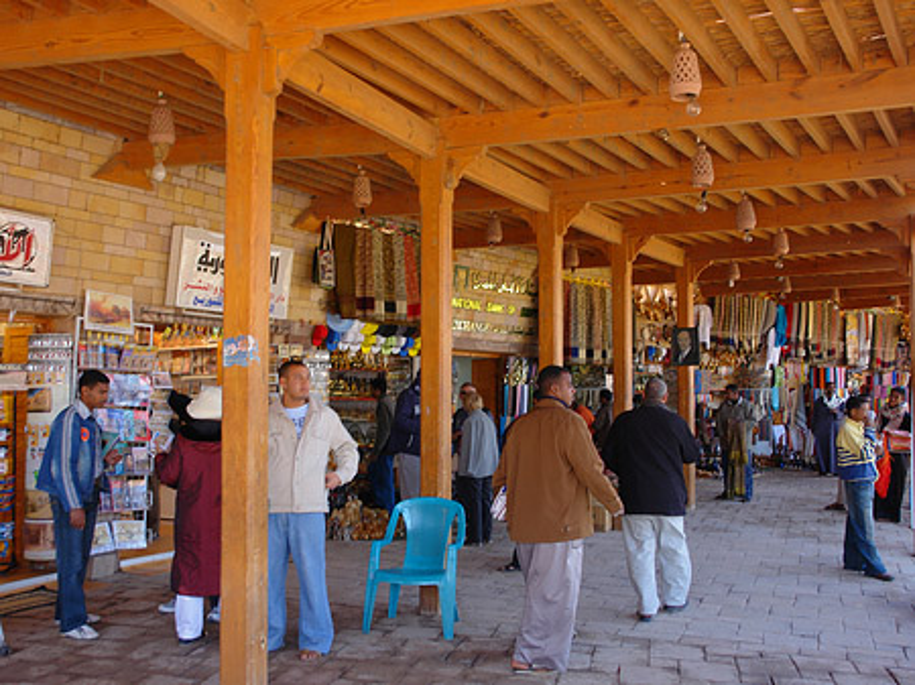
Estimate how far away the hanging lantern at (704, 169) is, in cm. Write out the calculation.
Opposite edges: (702, 143), (702, 189)
Real span ≈ 37.2 cm
Apparent span = 189 - 143 = 46 px
Focal length ≈ 930 px
Depth = focal length × real span / apparent span = 930 × 37.2 / 46 = 752.1 cm
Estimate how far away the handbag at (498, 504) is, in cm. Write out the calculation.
Opposite edges: (501, 487), (501, 521)
Real span ≈ 22.3 cm
Apparent span = 521 - 487 = 34 px
Depth = focal length × real span / apparent span = 930 × 22.3 / 34 = 610.0 cm
